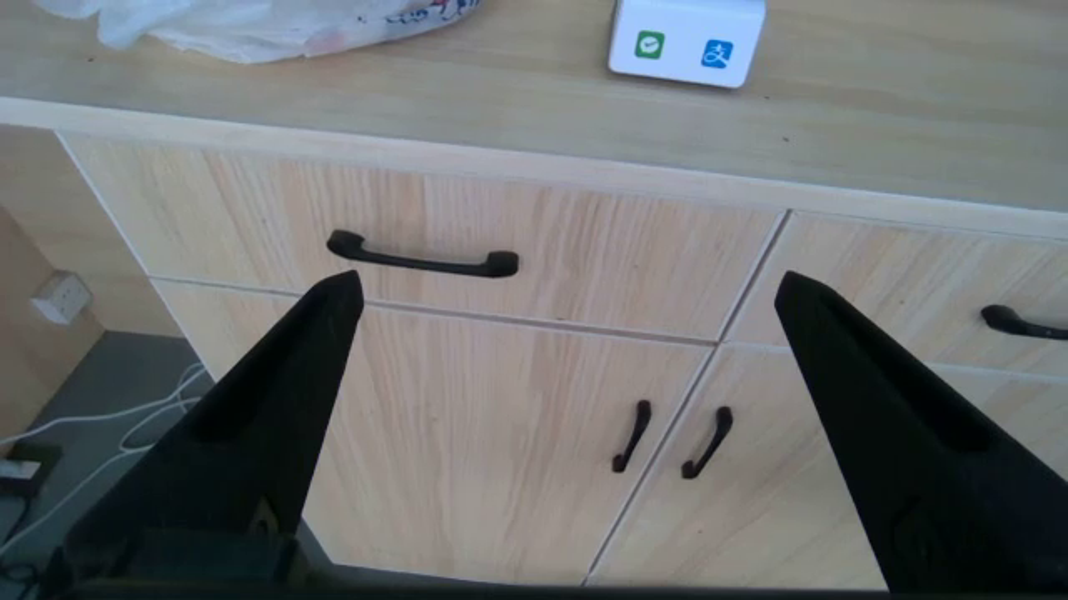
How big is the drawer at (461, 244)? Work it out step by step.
Physical size ≈ 43.0 cm
Edge pixels: (107, 206), (749, 275)
Apparent size = √((749 - 107)² + (275 - 206)²) = 646 px
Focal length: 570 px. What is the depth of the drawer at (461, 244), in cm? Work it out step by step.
Distance from the camera = focal length × physical size / apparent size = 570 × 43.0 / 646 = 37.9 cm
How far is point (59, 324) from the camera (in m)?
1.219
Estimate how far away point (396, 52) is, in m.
0.390
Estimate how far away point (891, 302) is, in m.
0.377
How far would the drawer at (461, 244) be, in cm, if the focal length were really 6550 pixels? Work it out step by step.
Distance from the camera = focal length × physical size / apparent size = 6550 × 43.0 / 646 = 436.0 cm
